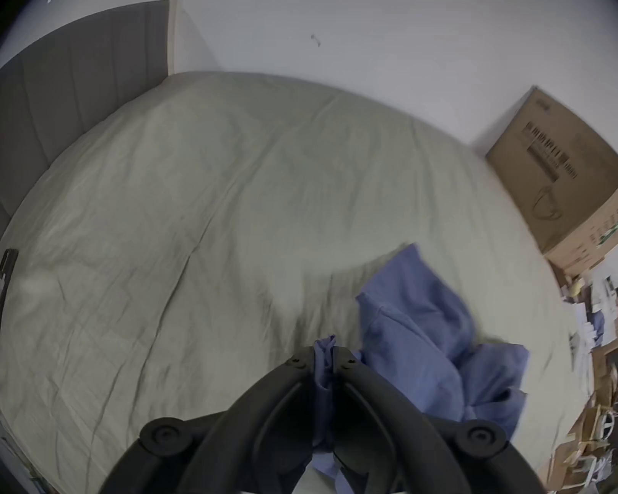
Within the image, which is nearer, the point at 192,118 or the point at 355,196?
the point at 355,196

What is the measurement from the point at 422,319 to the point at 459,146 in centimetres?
83.3

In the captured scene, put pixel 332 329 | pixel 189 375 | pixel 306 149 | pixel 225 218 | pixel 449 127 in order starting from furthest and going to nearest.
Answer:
pixel 449 127
pixel 306 149
pixel 225 218
pixel 332 329
pixel 189 375

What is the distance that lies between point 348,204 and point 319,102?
0.415 meters

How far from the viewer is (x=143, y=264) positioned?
7.80 inches

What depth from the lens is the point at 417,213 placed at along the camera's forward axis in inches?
13.37

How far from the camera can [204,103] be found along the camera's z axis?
0.430m

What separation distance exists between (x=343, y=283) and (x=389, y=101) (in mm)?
846

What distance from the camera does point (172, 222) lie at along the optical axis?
0.234 metres

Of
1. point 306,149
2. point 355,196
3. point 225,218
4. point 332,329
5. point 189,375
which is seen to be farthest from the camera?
point 306,149

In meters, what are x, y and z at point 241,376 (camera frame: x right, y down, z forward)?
(-0.062, 0.114, 0.166)

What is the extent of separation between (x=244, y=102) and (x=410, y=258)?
20.40 inches

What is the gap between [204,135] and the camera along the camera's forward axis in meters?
0.346

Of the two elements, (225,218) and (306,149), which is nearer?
(225,218)

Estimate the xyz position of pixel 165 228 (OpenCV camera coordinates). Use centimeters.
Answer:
(-17.4, -2.4, 22.8)

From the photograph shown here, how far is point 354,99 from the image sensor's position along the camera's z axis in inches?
24.72

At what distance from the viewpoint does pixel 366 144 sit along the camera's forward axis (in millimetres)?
439

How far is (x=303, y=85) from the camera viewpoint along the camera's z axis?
622mm

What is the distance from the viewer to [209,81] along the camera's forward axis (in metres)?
0.546

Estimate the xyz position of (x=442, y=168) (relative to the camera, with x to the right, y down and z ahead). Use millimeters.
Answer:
(348, -213, 481)

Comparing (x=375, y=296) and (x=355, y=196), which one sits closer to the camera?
(x=375, y=296)

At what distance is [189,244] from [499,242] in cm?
59.8

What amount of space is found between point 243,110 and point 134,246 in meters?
0.387
